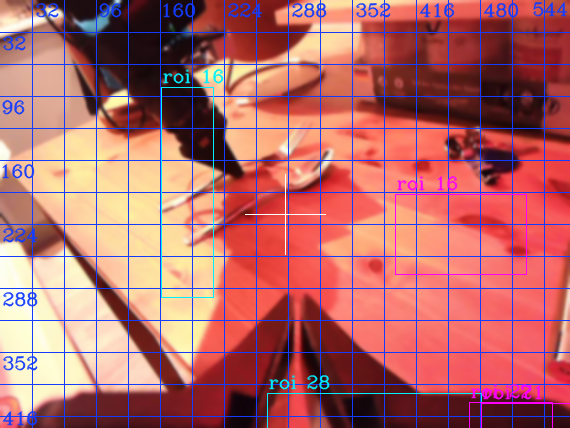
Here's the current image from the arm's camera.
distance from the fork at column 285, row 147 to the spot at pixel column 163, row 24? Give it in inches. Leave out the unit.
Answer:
8.4
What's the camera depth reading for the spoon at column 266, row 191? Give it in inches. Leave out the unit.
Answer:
19.0
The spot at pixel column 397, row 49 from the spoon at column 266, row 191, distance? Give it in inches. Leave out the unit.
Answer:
9.9
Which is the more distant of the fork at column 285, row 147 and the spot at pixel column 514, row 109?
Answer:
fork at column 285, row 147
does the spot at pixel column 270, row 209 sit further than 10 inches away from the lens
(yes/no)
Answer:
Yes
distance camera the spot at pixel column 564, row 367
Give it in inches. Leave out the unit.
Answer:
9.1
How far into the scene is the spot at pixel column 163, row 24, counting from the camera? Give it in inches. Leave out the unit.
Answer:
16.0
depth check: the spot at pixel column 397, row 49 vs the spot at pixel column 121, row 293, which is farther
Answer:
spot at pixel column 397, row 49
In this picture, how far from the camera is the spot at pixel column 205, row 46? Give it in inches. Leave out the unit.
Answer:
17.1
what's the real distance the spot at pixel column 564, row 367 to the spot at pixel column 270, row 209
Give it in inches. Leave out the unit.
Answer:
11.4
